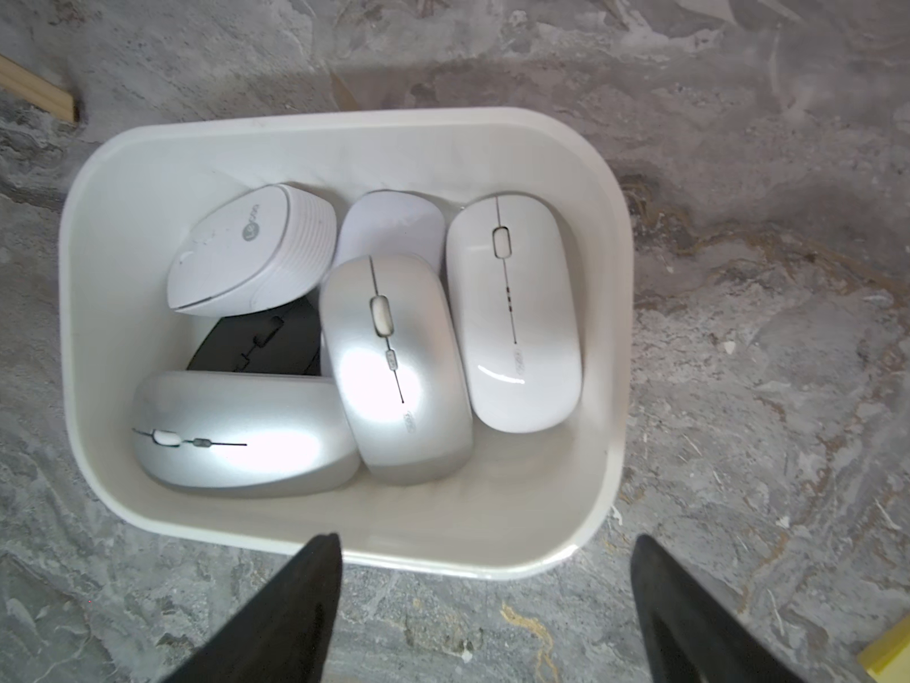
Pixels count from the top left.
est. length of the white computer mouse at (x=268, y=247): 9.4 cm
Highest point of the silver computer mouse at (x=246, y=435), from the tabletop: 6.1 cm
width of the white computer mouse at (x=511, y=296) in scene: 5.6 cm
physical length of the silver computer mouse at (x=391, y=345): 10.3 cm
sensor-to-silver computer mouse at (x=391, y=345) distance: 16.8 cm
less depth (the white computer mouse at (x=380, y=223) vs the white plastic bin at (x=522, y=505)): the white plastic bin
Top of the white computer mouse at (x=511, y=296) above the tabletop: 3.3 cm
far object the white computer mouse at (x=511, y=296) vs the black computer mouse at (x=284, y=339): the black computer mouse
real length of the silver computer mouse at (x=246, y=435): 10.1 cm
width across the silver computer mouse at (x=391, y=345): 5.5 cm
